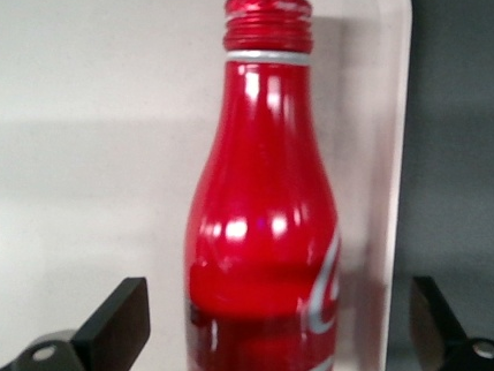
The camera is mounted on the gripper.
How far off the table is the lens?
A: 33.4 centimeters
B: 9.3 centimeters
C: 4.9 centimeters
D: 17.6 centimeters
D

